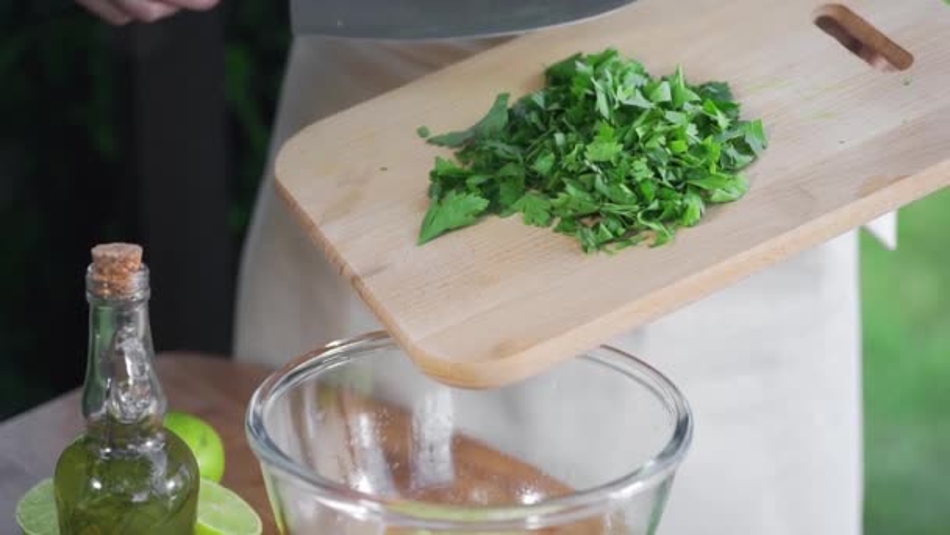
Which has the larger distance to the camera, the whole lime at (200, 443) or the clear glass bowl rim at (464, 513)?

The whole lime.

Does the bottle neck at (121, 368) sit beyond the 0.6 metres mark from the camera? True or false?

True.

